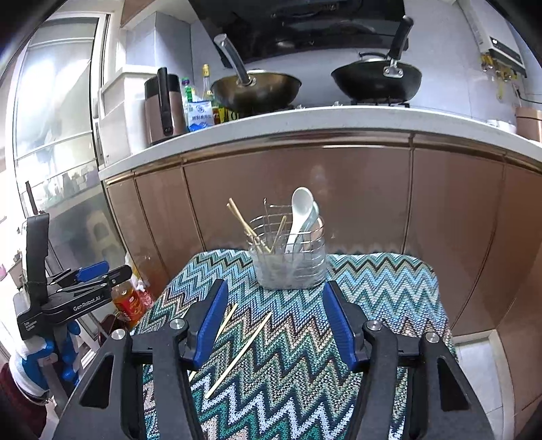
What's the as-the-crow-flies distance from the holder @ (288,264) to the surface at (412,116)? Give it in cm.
38.1 cm
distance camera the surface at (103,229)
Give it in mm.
1002 mm
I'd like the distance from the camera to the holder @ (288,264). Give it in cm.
37.4 cm
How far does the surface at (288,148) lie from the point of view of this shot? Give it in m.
0.416 m
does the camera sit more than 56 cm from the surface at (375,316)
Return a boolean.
false
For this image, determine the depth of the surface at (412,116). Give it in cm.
29.6 cm
